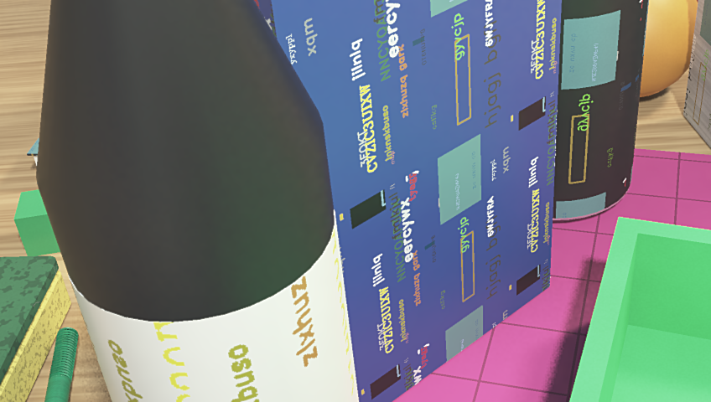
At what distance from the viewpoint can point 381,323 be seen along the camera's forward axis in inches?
11.55

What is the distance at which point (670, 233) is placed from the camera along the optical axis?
30.6 centimetres

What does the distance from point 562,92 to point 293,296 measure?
0.615 ft

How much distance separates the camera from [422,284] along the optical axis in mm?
299

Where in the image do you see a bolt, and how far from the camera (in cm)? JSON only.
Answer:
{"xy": [62, 366], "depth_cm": 33.0}

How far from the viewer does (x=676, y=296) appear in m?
0.317

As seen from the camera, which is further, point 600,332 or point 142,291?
point 600,332

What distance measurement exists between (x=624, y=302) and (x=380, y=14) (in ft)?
0.405

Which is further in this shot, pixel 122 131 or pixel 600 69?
pixel 600 69

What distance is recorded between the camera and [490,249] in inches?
12.49

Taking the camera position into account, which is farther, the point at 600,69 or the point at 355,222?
the point at 600,69

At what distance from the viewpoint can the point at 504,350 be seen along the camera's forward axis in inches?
13.02

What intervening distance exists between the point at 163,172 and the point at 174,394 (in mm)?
55

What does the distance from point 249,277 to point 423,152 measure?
4.02 inches

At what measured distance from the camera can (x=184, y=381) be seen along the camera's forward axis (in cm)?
19.6

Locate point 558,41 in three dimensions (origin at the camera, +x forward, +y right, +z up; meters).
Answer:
(0.295, 0.064, 0.050)

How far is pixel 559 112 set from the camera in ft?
1.157

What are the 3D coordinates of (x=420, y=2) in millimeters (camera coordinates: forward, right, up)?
(247, 17, 52)
